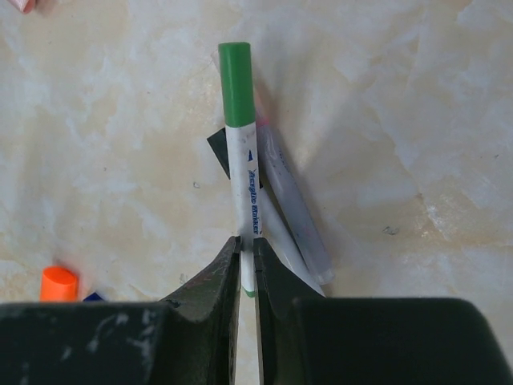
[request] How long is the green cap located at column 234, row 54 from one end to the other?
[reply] roughly 2.9cm
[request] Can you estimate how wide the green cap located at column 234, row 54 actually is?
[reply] roughly 1.1cm
